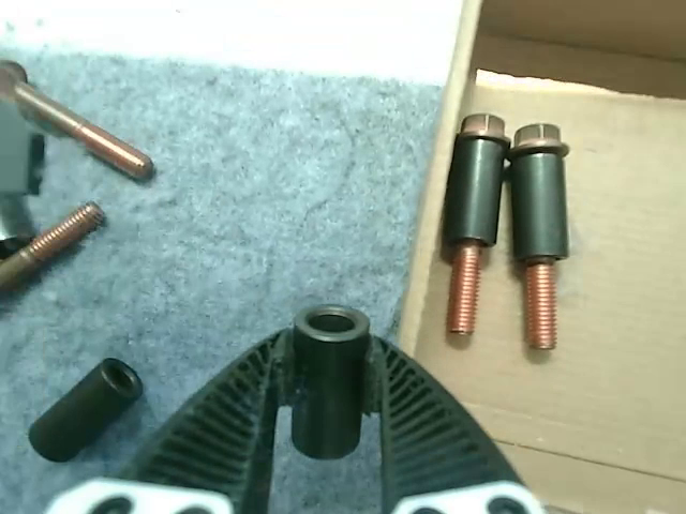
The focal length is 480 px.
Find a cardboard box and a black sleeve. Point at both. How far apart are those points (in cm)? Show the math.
Cardboard box: at (432, 203), depth ~ 12.6 cm
Black sleeve: at (328, 379), depth ~ 11.4 cm
Offset across the image ~ 5.0 cm
Depth offset = 12.6 - 11.4 = 1.2 cm
Total distance = sqrt(offset across the image**2 + depth offset**2) = sqrt(5.0**2 + 1.2**2) = 5.1 cm
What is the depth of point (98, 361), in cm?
17.8
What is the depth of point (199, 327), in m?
0.178
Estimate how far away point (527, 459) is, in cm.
16.3
